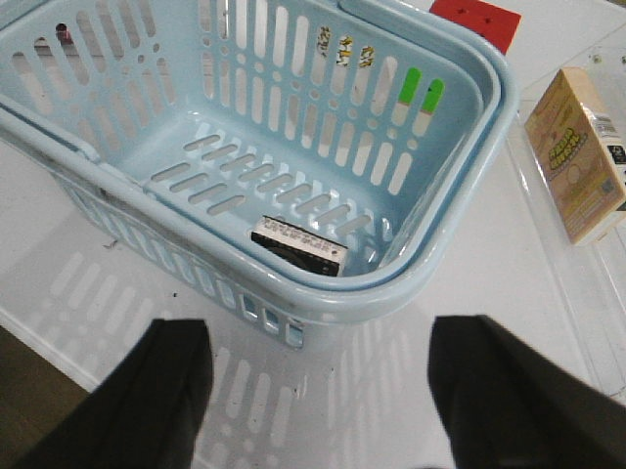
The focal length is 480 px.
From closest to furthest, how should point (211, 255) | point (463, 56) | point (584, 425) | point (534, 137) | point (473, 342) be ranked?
point (584, 425), point (473, 342), point (211, 255), point (463, 56), point (534, 137)

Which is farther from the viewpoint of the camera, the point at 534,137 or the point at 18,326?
the point at 534,137

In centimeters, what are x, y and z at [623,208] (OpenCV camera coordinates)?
(26.3, -1.2, 40.7)

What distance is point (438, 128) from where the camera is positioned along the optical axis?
36.5 cm

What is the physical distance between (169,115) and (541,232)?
38.5cm

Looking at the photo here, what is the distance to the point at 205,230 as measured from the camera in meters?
0.229

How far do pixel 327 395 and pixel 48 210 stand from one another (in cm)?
29.5

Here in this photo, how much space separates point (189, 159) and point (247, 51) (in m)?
0.122

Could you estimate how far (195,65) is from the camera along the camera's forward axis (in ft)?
1.519

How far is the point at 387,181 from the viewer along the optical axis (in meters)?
0.436

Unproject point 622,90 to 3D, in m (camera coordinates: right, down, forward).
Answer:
(0.305, -0.130, 0.474)

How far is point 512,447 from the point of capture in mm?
75

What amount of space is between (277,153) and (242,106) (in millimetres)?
57

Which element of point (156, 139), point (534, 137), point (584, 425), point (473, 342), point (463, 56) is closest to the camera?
point (584, 425)

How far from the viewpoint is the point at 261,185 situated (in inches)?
18.40

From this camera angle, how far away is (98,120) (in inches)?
15.95

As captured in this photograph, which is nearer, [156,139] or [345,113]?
[345,113]

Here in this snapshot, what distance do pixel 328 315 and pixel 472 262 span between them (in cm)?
27.3

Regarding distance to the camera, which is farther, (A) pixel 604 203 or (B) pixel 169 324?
(A) pixel 604 203

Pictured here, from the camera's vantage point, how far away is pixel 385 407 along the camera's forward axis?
374 mm

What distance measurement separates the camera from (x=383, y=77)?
0.374 metres

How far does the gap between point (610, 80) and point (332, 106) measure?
0.287m

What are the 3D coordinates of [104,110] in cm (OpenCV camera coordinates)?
(-17.2, -9.4, 40.6)
